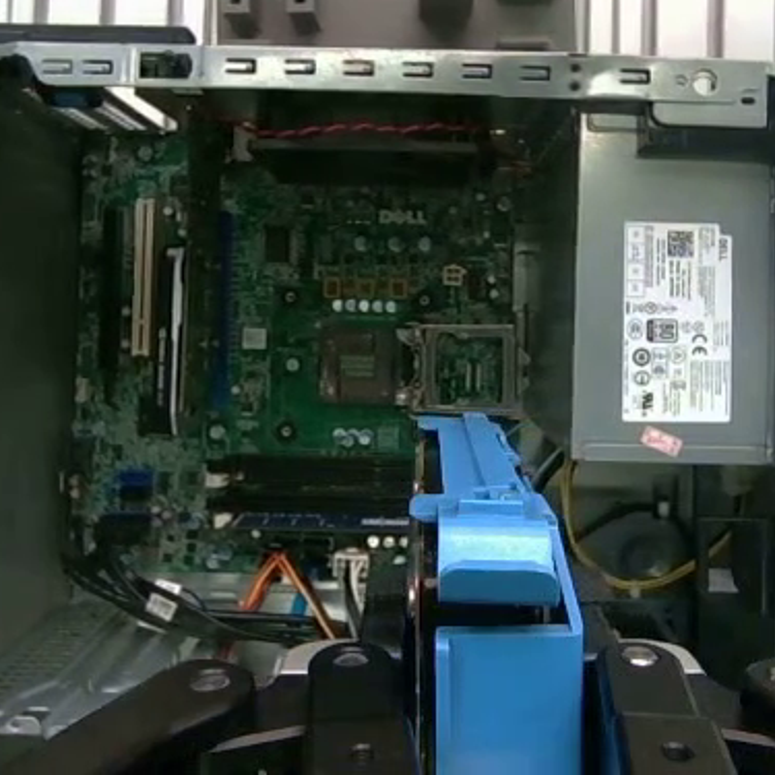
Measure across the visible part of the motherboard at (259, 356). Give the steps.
Physical span ≈ 24.4 cm
Edge pixels: (79, 348), (519, 368)
Apparent span = √((519 − 79)² + (368 − 348)²) = 440 px
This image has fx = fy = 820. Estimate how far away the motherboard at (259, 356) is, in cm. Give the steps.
Depth = focal length × physical span ÷ apparent span = 820 × 24.4 ÷ 440 = 45.5 cm
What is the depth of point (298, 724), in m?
0.106
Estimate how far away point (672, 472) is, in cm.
46.7
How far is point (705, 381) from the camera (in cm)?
31.8
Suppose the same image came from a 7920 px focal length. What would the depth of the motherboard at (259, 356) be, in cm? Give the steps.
Depth = focal length × physical span ÷ apparent span = 7920 × 24.4 ÷ 440 = 439.2 cm
